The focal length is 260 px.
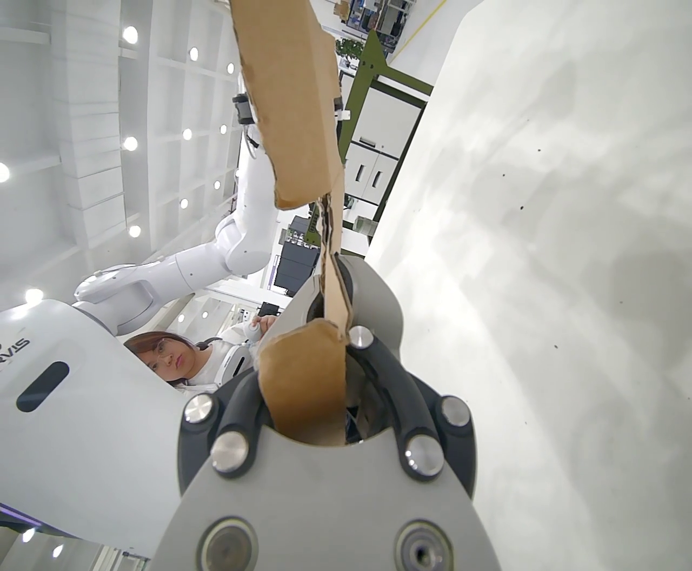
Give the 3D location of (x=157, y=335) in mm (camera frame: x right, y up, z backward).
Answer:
(-558, -197, -768)

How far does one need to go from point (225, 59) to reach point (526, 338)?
263.64 inches

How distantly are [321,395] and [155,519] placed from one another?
430mm

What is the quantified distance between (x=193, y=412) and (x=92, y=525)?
1.415 ft

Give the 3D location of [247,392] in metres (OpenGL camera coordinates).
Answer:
(-0.026, -0.034, -0.071)

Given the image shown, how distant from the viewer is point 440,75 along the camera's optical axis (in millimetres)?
489

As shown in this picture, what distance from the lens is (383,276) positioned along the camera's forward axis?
1.763 feet

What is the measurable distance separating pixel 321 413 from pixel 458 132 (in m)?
0.417

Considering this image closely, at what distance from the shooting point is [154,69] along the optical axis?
138.45 inches

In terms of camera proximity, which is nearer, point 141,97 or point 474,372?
point 474,372

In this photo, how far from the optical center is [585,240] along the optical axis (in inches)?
6.23

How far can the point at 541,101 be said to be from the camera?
0.221 metres

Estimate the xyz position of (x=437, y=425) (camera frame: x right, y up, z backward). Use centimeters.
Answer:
(2.6, -4.1, -6.7)

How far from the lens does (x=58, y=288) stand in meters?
3.176

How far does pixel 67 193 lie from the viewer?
124.24 inches

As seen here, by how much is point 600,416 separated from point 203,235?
261.32 inches

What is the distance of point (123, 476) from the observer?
0.293 m

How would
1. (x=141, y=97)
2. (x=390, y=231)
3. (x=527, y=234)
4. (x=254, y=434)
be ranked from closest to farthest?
(x=254, y=434), (x=527, y=234), (x=390, y=231), (x=141, y=97)

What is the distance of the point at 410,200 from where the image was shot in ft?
1.601

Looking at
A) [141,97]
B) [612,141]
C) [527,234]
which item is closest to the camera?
[612,141]

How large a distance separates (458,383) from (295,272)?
4447mm

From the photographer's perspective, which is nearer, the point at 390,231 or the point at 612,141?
the point at 612,141

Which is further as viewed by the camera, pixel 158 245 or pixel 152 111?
pixel 158 245
